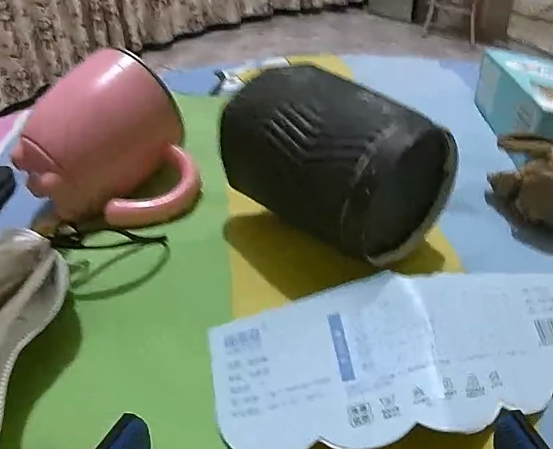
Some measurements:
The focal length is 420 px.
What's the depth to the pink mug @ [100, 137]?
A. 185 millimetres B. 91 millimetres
A. 185 millimetres
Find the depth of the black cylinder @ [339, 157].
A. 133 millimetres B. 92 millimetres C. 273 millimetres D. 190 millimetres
A. 133 millimetres
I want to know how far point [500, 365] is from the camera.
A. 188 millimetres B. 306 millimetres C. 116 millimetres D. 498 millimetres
C. 116 millimetres
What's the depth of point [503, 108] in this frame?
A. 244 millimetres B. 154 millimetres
A. 244 millimetres
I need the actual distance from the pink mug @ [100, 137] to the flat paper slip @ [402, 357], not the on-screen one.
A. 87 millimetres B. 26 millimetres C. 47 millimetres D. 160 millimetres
D. 160 millimetres
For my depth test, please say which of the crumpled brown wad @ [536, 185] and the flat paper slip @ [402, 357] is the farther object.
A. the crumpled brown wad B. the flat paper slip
A. the crumpled brown wad
